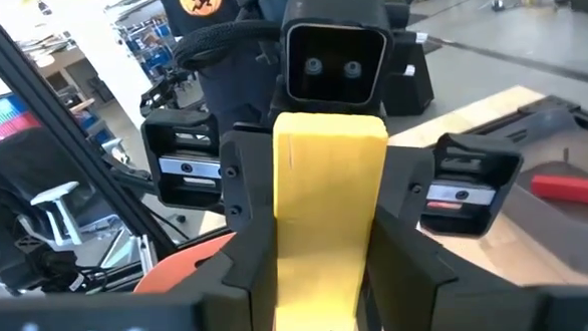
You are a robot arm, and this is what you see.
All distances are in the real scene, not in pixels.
Input: For the log: distance between the spot at (170,246) and the spot at (41,114)?
Output: 0.283 meters
Input: Distance of the spot at (45,286) relative to the spot at (121,244)?
Output: 1.963 meters
Input: Tell me which of the spot at (341,292) and the spot at (499,83) sits nearer to the lens.
Output: the spot at (341,292)
Input: What distance separates the spot at (45,286) from the camera?
Output: 0.588 meters
